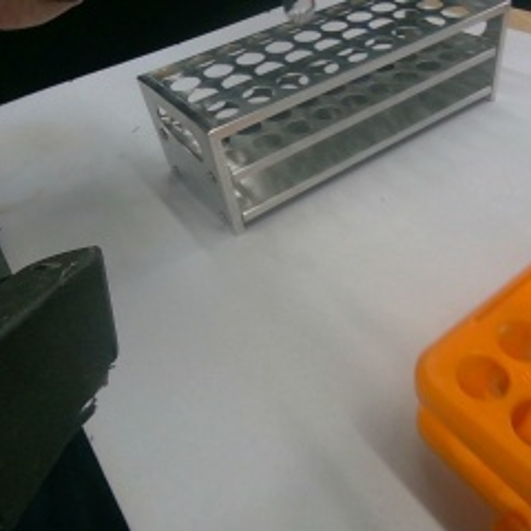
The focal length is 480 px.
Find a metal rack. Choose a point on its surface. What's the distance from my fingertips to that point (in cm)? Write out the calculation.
Where the fingertips would meet: at (353, 293), depth ≈ 11.2 cm
Metal rack: at (282, 105), depth ≈ 26.9 cm
Ahead = object depth - fingertip depth = 26.9 - 11.2 = 15.7 cm
Right of the fingertips ≈ -2.7 cm
Down from the fingertips ≈ -9.6 cm
Distance = √(ahead² + right² + down²) = √(15.7² + (-2.7)² + (-9.6)²) = 18.6 cm
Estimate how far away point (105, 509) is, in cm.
19.1
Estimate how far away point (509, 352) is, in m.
0.17
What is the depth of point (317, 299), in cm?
25.8
